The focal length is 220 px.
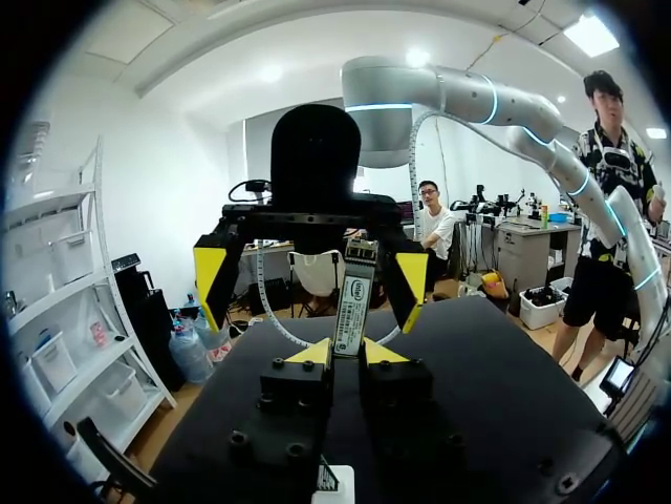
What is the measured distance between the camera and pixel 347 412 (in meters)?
0.277

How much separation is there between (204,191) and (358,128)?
9.214 feet

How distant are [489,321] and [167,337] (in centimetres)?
183.0

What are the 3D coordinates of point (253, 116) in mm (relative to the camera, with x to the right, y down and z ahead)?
(-1316, -1999, 2471)

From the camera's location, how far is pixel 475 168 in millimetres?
2461

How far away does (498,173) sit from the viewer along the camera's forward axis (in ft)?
7.765

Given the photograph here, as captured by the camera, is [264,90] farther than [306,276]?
Yes

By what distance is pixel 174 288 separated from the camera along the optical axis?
1.637 metres

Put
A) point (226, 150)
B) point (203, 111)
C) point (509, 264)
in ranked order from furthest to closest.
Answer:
point (226, 150) > point (203, 111) > point (509, 264)

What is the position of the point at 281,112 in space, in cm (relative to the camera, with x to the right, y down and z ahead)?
(-89.0, -199.2, 249.5)

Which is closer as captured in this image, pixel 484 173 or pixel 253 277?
pixel 484 173

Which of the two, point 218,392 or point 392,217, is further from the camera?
point 218,392

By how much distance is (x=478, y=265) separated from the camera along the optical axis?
2.051m

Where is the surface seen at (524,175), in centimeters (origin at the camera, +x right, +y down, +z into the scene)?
(257.3, -116.2, 223.3)

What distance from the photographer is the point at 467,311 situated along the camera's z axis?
1.616 ft

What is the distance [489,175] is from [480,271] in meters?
1.441

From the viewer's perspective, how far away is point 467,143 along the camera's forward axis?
240.1 centimetres

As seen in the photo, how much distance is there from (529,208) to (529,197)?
14.0 centimetres

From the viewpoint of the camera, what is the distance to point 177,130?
5.269 feet

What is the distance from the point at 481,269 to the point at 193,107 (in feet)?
12.303

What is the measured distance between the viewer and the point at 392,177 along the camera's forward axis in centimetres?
268.3

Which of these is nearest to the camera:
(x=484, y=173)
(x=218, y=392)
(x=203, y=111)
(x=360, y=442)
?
(x=360, y=442)

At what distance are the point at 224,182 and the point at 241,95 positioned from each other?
1.268 meters
